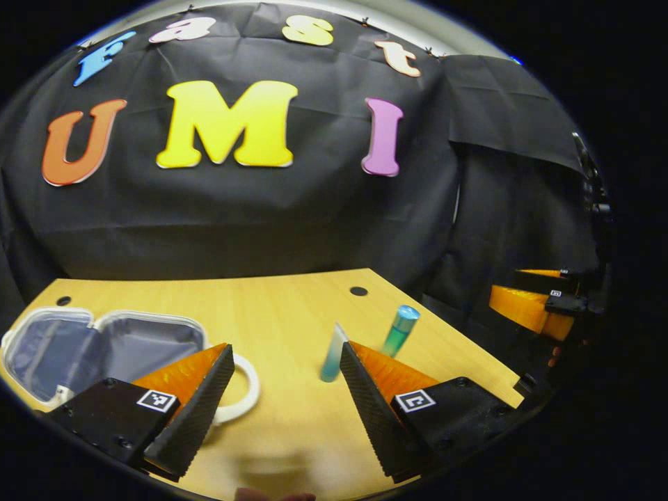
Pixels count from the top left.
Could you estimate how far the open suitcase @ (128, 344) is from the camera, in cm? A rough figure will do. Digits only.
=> 21
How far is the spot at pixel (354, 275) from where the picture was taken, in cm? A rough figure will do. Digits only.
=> 67
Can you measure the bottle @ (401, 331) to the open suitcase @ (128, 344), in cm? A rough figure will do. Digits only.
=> 45
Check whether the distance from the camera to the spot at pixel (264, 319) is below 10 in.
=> no
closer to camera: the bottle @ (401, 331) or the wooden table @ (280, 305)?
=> bottle
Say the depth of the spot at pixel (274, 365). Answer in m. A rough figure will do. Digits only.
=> 0.30
